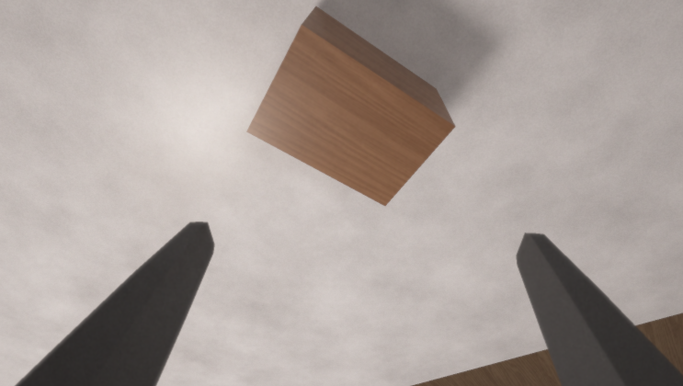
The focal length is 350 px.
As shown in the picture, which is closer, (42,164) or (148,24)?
(148,24)

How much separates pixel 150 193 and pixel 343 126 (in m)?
0.148

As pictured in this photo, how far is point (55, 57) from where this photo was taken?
0.177 metres

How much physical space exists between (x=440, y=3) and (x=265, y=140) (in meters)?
0.098

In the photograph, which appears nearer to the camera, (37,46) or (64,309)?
(37,46)

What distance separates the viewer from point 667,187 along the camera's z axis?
20.2cm

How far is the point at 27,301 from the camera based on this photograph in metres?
0.296

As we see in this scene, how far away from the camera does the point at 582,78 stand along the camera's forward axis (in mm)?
169

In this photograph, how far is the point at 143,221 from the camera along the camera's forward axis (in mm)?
238

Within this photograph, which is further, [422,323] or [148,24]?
[422,323]

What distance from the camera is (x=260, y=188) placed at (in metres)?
0.218

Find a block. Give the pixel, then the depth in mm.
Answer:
(350,110), 138 mm

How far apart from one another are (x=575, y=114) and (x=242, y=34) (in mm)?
173

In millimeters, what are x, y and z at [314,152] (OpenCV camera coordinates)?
(-11, -17, 149)

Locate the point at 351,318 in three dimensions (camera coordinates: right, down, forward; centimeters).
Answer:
(0.9, 10.2, 28.9)

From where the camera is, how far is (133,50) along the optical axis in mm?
173

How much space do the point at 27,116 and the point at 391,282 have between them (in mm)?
244

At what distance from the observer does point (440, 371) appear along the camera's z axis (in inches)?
12.96
